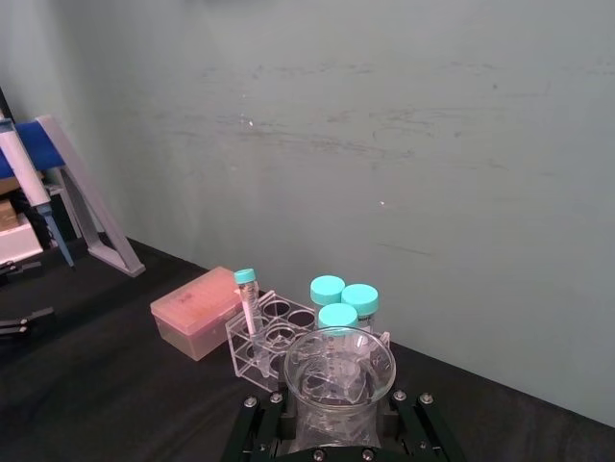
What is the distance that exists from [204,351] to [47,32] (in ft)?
4.321

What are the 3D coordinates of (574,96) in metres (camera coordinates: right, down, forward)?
(0.343, -0.173, 0.480)

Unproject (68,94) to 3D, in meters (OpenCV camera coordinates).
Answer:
(-0.828, -0.476, 1.303)

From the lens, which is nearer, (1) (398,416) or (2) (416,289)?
(1) (398,416)

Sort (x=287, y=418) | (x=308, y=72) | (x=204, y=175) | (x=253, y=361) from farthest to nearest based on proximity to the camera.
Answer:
(x=204, y=175) > (x=308, y=72) > (x=253, y=361) > (x=287, y=418)

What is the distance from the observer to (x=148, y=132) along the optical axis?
109.8 centimetres

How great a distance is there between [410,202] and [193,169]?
62.3cm

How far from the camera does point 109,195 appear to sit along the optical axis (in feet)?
4.706

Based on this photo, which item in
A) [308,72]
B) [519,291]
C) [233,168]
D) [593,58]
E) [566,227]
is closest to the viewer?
[593,58]

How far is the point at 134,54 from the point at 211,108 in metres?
0.310

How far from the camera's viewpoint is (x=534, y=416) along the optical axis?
35.2 centimetres

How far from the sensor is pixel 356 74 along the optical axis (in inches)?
25.35

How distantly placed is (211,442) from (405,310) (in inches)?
20.22

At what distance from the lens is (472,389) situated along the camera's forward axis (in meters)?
0.384

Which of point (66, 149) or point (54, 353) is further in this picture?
point (66, 149)

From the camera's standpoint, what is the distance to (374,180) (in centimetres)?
70.6

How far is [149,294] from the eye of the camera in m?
0.597

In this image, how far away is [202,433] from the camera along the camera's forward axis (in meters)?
0.372

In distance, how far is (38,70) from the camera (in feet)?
4.503

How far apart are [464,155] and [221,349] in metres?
0.458

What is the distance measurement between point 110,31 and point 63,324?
0.848 meters

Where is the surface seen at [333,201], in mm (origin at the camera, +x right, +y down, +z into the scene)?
(56, -62, 783)
